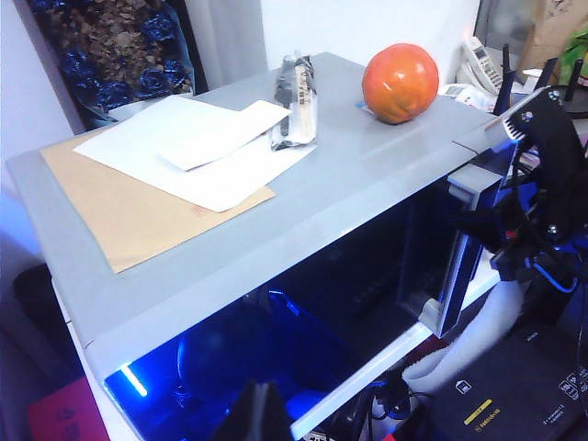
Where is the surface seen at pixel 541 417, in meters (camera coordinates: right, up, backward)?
(0.400, -0.328, -0.698)

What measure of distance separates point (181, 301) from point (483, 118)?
36.7cm

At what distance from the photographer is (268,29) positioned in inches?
26.88

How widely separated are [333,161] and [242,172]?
88mm

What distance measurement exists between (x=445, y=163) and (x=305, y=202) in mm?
143

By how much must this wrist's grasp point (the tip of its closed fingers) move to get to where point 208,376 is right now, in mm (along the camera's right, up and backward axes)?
(-64, -84, -235)

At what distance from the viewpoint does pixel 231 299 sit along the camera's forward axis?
28.4 cm

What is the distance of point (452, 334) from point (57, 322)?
782mm

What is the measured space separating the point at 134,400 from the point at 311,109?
13.06 inches

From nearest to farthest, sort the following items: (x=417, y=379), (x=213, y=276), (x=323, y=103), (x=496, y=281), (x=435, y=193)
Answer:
(x=213, y=276)
(x=435, y=193)
(x=323, y=103)
(x=496, y=281)
(x=417, y=379)

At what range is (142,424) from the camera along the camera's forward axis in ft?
0.950

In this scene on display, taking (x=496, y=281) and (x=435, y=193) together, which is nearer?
(x=435, y=193)

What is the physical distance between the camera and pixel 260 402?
0.093 m

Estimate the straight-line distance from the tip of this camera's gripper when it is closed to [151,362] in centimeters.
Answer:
19.7

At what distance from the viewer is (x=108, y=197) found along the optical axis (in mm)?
371

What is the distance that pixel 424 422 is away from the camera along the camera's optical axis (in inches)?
29.76

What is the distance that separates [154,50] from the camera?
2.101 feet

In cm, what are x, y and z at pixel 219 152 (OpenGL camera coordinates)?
(-8.2, 6.9, -41.5)

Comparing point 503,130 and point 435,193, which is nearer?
point 503,130

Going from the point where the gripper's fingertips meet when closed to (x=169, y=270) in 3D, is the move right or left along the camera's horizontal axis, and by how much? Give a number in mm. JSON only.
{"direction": "left", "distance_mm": 87}

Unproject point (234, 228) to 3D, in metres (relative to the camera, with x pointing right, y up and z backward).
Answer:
(-0.054, -0.005, -0.336)

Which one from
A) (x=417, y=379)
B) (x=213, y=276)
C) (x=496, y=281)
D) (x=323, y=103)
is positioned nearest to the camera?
(x=213, y=276)

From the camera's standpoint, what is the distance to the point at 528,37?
1.006 m

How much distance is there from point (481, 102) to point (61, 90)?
0.852m

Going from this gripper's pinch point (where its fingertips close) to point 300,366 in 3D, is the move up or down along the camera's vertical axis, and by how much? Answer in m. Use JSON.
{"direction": "down", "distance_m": 0.130}

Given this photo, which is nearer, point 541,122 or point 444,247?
point 541,122

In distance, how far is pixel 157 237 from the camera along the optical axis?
33.0 cm
